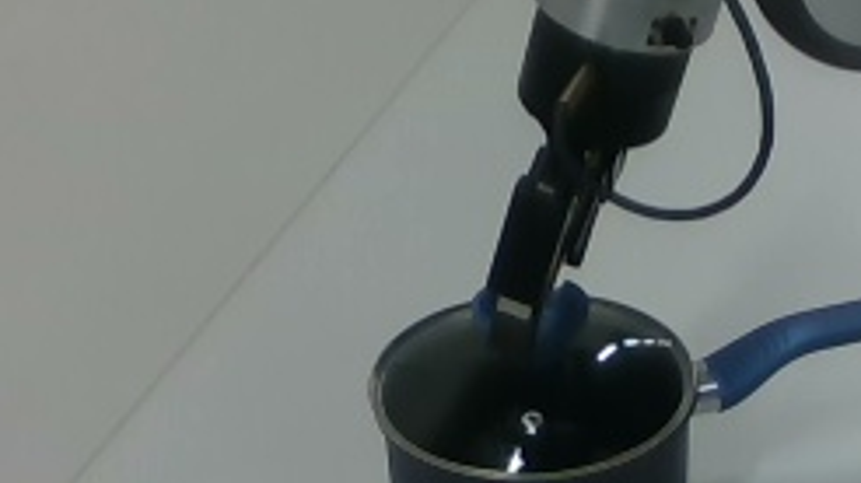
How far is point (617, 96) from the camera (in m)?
0.96
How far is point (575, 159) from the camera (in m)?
0.98
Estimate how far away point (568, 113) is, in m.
0.97
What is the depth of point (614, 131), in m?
0.97
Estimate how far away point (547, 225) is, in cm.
96.3
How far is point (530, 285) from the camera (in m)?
0.98
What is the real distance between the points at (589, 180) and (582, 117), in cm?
4.5
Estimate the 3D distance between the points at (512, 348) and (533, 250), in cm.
6.8
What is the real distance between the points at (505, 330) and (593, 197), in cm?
7.6
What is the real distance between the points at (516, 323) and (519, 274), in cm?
2.9
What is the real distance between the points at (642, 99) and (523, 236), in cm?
8.1
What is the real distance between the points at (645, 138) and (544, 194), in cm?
5.8
